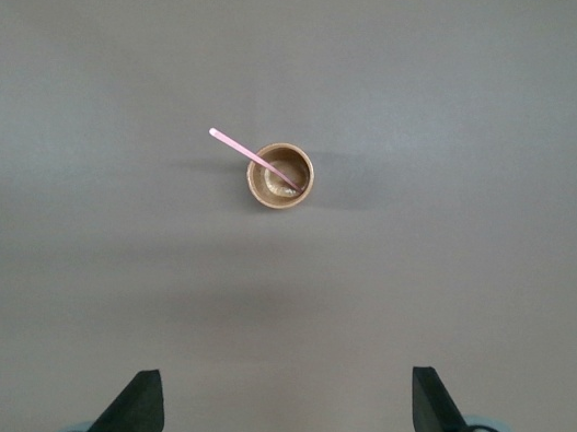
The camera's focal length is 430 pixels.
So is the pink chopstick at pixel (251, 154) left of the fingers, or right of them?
left
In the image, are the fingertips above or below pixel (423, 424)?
above
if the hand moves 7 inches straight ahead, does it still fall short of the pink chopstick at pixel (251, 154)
yep
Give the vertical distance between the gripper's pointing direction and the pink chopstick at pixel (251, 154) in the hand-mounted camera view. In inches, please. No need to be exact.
up: 4
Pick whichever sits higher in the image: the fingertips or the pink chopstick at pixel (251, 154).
the pink chopstick at pixel (251, 154)
